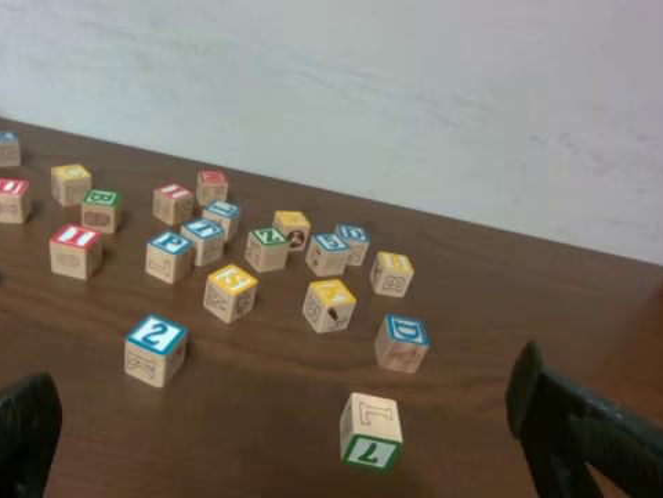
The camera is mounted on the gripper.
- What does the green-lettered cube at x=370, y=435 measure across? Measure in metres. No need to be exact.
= 0.04
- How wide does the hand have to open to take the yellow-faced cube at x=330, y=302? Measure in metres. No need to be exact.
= 0.04
